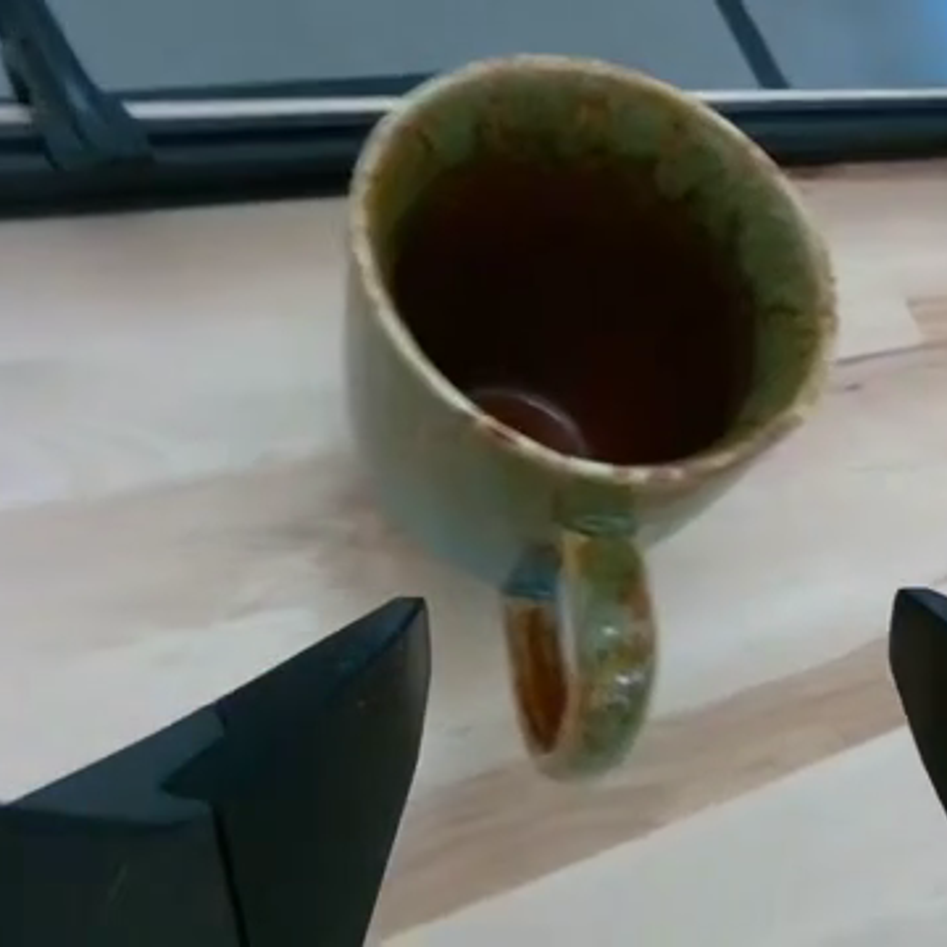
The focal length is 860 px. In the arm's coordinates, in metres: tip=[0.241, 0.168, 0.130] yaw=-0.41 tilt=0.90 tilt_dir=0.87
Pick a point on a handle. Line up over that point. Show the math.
Handle: at (580, 601)
Spot straight below the gripper: (545, 716)
Error right in the picture ≈ 0.002 m
Error up in the picture ≈ 0.017 m
Picture right, in the arm's axes = (cos(yaw), sin(yaw)) = (cos(-0.41), sin(-0.41)) = (0.917, -0.399)
Picture up, in the arm's axes = (-sin(yaw), cos(yaw)) = (0.399, 0.917)
Move = error right × picture right + error up × picture up = 0.002 × (0.917, -0.399) + 0.017 × (0.399, 0.917) = (0.009, 0.015) m
Goal = tip + move = (0.241, 0.168) + (0.009, 0.015) = (0.250, 0.183) m
Distance to move = √(0.009² + 0.015²) = 0.017 m
Lined up to begin with (within 0.02 m)? 0.017 < 0.02, so yes
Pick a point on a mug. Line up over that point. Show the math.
Mug: at (590, 327)
Spot straight below the gripper: (545, 716)
Error right in the picture ≈ 0.022 m
Error up in the picture ≈ 0.118 m
Picture right, in the arm's axes = (cos(yaw), sin(yaw)) = (cos(-0.41), sin(-0.41)) = (0.917, -0.399)
Picture up, in the arm's axes = (-sin(yaw), cos(yaw)) = (0.399, 0.917)
Move = error right × picture right + error up × picture up = 0.022 × (0.917, -0.399) + 0.118 × (0.399, 0.917) = (0.067, 0.099) m
Goal = tip + move = (0.241, 0.168) + (0.067, 0.099) = (0.308, 0.267) m
Distance to move = √(0.067² + 0.099²) = 0.120 m
Lined up to begin with (within 0.02 m)? 0.120 ≥ 0.02, so no
